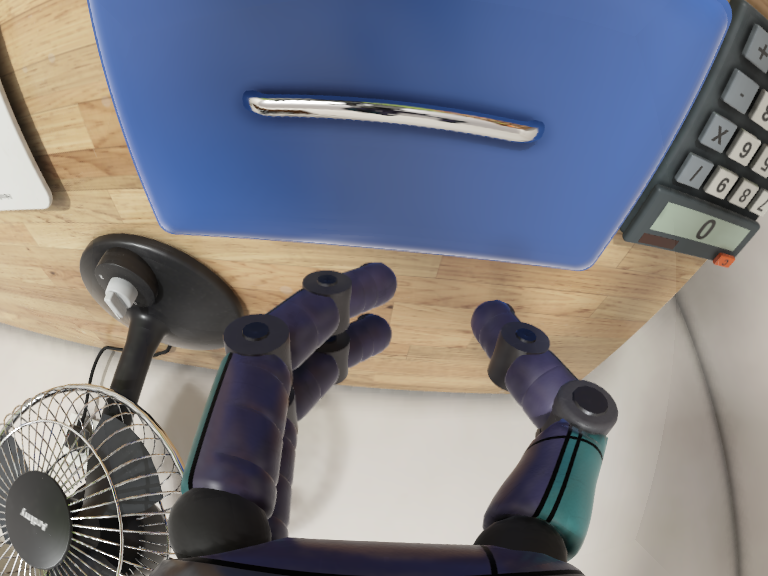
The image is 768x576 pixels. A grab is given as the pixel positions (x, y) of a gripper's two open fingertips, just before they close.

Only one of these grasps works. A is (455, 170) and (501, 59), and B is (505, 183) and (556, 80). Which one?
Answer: A

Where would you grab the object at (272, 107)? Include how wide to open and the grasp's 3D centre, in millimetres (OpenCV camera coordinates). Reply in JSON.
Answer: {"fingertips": [[390, 143], [400, 67]], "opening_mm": 31, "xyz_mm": [4, -63, 119]}

